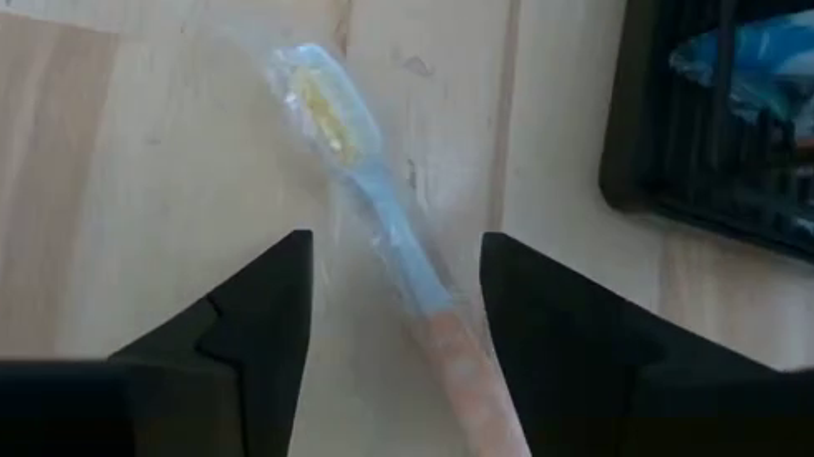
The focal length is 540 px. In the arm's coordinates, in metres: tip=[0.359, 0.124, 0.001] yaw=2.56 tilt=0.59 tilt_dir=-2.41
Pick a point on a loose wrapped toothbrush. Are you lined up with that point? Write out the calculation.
Loose wrapped toothbrush: at (372, 219)
Where the gripper would land: (381, 255)
Gap right in the image ≈ -0.002 m
Gap up in the image ≈ 0.009 m
Image right, in the arm's axes = (cos(yaw), sin(yaw)) = (cos(2.56), sin(2.56)) = (-0.836, 0.549)
Image up, in the arm's axes = (-sin(yaw), cos(yaw)) = (-0.549, -0.836)
Move = gap right * image right + gap up * image up = -0.002 * (-0.836, 0.549) + 0.009 * (-0.549, -0.836) = (-0.003, -0.009) m
Goal = tip + move = (0.359, 0.124) + (-0.003, -0.009) = (0.356, 0.115) m
Length of the move = sqrt((-0.003)^2 + (-0.009)^2) = 0.009 m
Lined up (within 0.02 m)? 0.009 < 0.02, so yes
